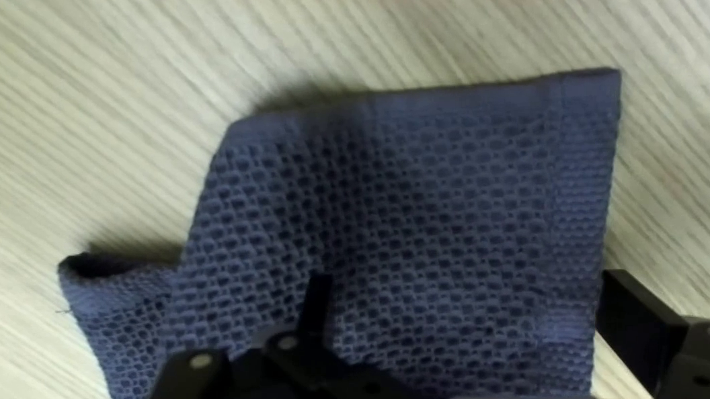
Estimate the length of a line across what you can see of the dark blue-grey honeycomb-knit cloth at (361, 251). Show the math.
Real size ≈ 19.0 cm
Edges: (60, 276), (605, 232)
Size in pixels = √((605 - 60)² + (276 - 232)²) = 547 px
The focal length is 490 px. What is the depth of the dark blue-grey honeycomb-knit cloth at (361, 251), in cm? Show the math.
Depth = focal length × real size / size in pixels = 490 × 19.0 / 547 = 17.0 cm
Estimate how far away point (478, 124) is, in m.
0.147
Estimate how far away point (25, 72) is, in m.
0.162
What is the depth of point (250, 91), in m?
0.155
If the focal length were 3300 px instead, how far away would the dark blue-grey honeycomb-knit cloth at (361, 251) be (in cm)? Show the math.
Depth = focal length × real size / size in pixels = 3300 × 19.0 / 547 = 114.6 cm
